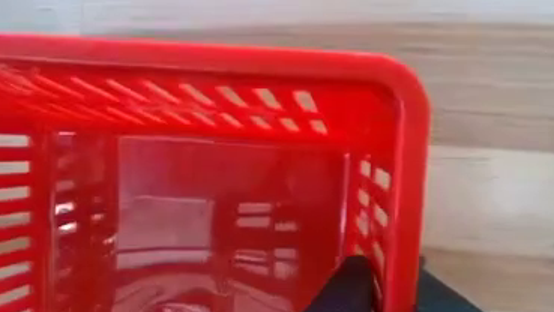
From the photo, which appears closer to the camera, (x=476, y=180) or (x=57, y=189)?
(x=476, y=180)

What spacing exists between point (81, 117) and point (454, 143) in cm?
10.1

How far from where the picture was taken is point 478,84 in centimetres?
12.6

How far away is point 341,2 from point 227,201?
64mm

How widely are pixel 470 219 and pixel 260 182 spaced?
59mm

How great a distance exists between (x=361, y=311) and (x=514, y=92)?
0.270 ft

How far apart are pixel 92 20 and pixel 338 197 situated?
88mm

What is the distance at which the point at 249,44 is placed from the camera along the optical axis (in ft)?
0.466

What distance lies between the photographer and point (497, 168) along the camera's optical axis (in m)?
0.126

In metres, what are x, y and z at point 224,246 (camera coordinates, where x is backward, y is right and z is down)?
(-0.142, -0.015, 0.026)

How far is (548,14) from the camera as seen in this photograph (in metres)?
0.122

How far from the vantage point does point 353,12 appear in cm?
13.3

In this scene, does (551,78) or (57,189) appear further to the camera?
(57,189)

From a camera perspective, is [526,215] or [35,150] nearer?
[526,215]

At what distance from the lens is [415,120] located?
7.0 cm

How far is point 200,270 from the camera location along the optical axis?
0.471 feet

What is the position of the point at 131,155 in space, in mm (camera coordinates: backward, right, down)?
(-148, -42, 0)

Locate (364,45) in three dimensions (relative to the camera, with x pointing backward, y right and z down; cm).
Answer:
(-13.3, 2.4, -3.0)

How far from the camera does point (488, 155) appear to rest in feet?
0.413

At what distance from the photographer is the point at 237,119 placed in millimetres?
123
